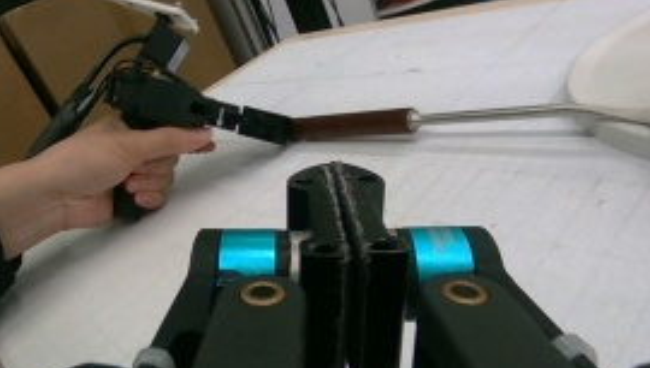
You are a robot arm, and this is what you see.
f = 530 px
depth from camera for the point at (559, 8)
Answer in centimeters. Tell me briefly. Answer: It's about 45.9 cm away.
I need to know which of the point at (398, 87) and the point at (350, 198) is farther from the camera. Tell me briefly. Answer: the point at (398, 87)
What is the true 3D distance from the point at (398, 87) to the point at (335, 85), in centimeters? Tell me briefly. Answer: ~8.4 cm
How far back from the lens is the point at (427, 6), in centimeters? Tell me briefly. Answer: 284.4 cm or so.
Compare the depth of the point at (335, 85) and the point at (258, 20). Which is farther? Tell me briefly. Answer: The point at (258, 20) is the more distant one.
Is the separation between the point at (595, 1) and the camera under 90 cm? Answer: Yes
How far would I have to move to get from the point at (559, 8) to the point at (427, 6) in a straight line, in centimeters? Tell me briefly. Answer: Approximately 253.8 cm.
